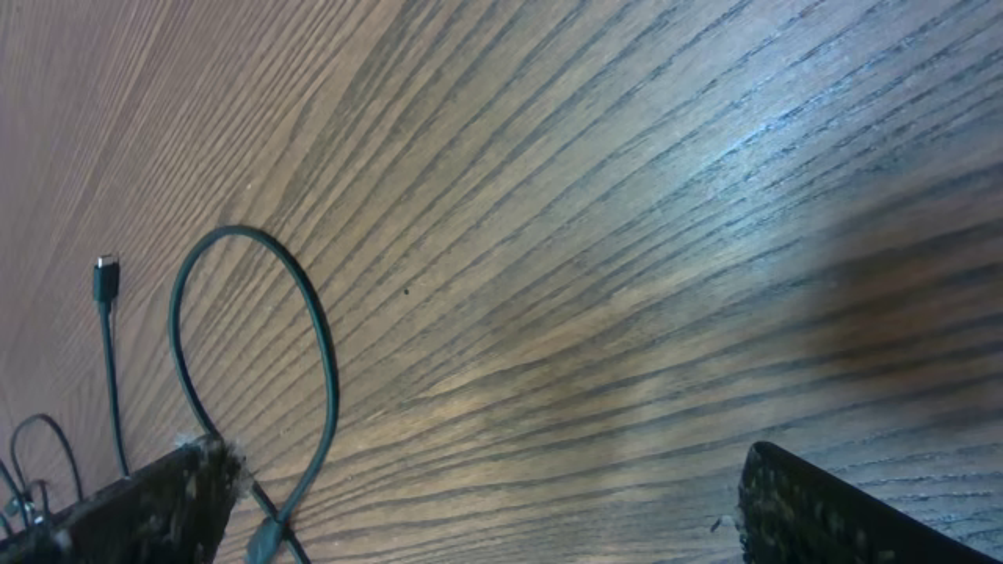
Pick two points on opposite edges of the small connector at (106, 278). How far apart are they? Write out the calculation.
Actual span ≈ 3.0 cm
Edges: (106, 256), (106, 303)
Apparent span = 303 - 256 = 47 px
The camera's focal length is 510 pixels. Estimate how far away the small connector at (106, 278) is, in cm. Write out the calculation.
Depth = focal length · actual span / apparent span = 510 · 3.0 / 47 = 32.6 cm
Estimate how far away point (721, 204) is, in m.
0.12
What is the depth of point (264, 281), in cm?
22.8
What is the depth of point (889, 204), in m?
0.10
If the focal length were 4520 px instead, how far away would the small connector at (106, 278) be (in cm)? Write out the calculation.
Depth = focal length · actual span / apparent span = 4520 · 3.0 / 47 = 288.5 cm
